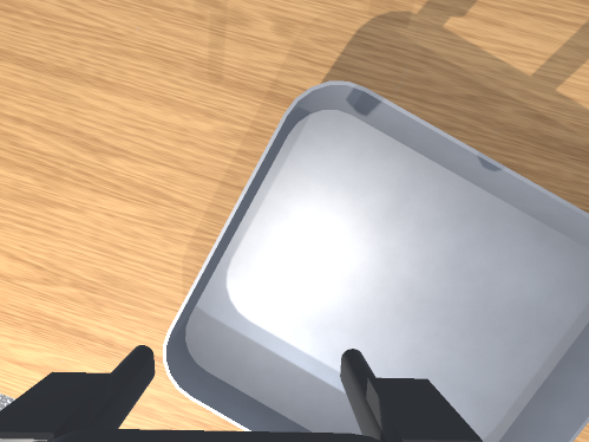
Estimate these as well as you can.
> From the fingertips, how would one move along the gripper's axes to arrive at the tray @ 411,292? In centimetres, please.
right: 11.8, up: 0.4, forward: 10.0
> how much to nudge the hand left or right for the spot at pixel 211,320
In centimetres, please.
left: 3.9
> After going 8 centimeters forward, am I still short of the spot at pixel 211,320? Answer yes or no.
yes
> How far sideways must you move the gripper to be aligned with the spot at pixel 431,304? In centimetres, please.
right: 13.3
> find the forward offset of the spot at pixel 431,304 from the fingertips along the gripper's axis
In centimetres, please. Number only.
9.8
